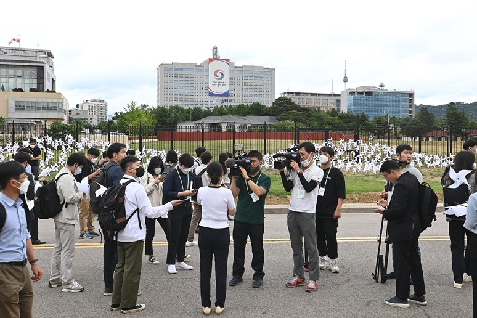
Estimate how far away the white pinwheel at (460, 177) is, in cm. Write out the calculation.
Edges: (449, 168), (472, 171)
Actual span: about 31.8 cm
Apparent span = sqrt((472 - 449)^2 + (171 - 168)^2) = 23 px
Focal length: about 450 px
Depth = focal length * actual span / apparent span = 450 * 31.8 / 23 = 622.2 cm
